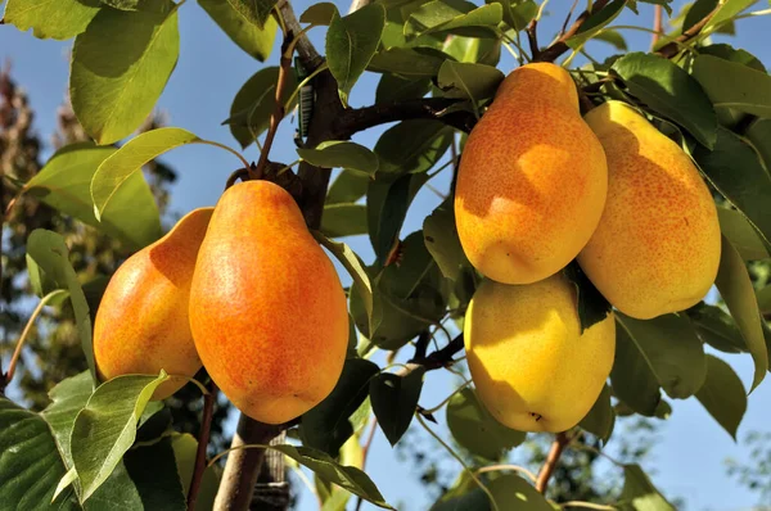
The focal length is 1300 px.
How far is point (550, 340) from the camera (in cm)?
58.6
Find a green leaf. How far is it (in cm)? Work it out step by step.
Pixel: (743, 306)
Edges: (722, 238), (762, 380)
Span in pixels = √((762 − 722)² + (380 − 238)²) = 148 px
Physical span ≈ 6.7 cm
Distance from the camera = focal length × physical span / span in pixels = 1300 × 6.7 / 148 = 58.9 cm
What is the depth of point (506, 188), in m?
0.539
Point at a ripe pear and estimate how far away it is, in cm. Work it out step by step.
Pixel: (267, 304)
Edges: (247, 181), (288, 420)
Span in pixels = √((288 − 247)² + (420 − 181)²) = 242 px
Physical span ≈ 9.7 cm
Distance from the camera = focal length × physical span / span in pixels = 1300 × 9.7 / 242 = 52.1 cm
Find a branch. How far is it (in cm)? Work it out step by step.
Pixel: (402, 113)
Edges: (334, 120), (472, 113)
Span in pixels = √((472 − 334)² + (120 − 113)²) = 138 px
Physical span ≈ 6.5 cm
Distance from the camera = focal length × physical span / span in pixels = 1300 × 6.5 / 138 = 61.2 cm
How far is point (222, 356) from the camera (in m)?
0.514
